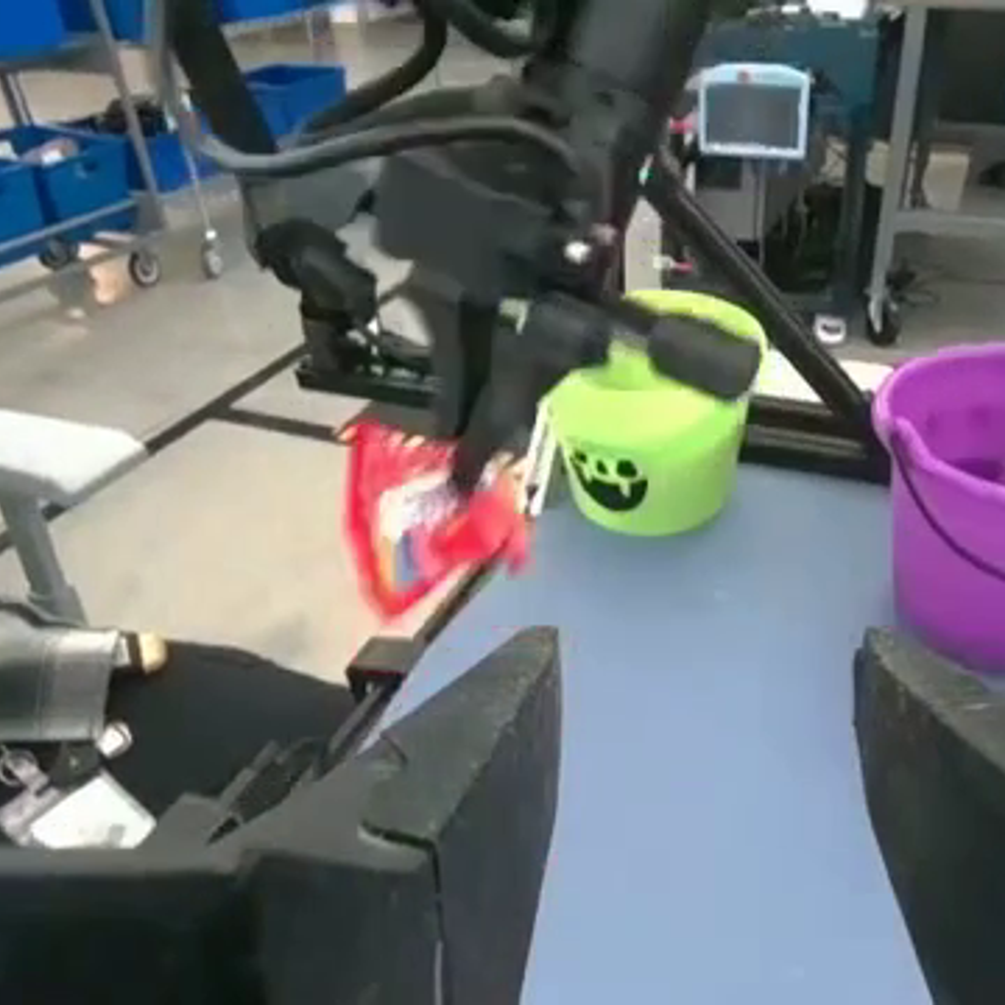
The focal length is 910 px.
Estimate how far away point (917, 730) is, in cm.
8.7
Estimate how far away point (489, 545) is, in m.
0.349
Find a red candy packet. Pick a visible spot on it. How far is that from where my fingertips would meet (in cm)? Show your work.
Where the fingertips would meet: at (718, 661), depth ≈ 10.9 cm
Red candy packet: at (422, 531), depth ≈ 33.5 cm
Ahead = object depth - fingertip depth = 33.5 - 10.9 = 22.6 cm
Right of the fingertips ≈ -8.7 cm
Down from the fingertips ≈ -1.0 cm
Total distance = sqrt(ahead^2 + right^2 + down^2) = sqrt(22.6^2 + (-8.7)^2 + (-1.0)^2) = 24.2 cm
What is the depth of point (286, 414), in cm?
250.0
